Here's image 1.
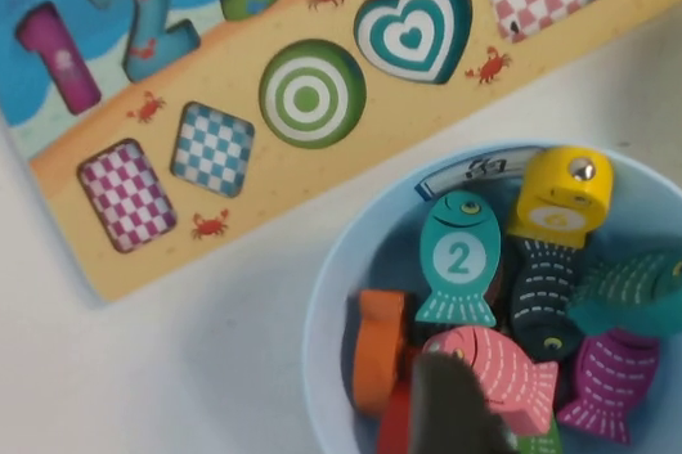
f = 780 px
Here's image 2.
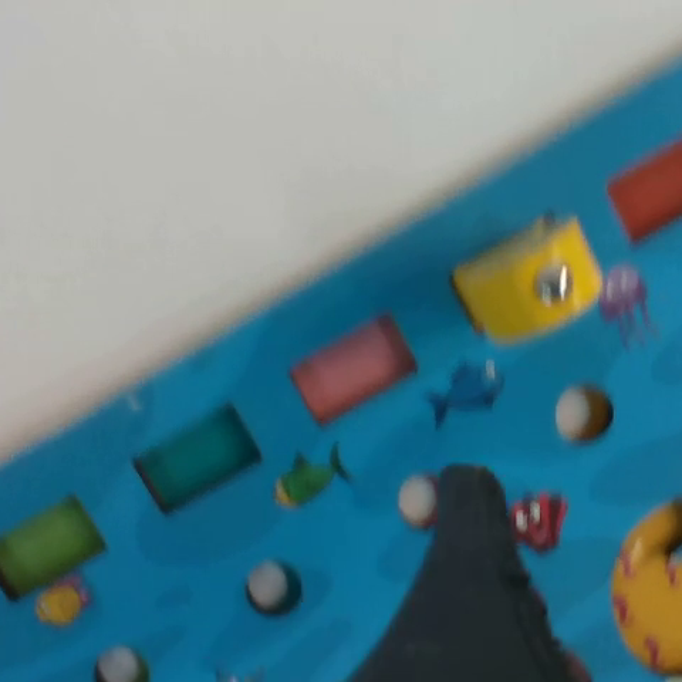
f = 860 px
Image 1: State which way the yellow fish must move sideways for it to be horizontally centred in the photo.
left
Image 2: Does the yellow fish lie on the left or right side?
left
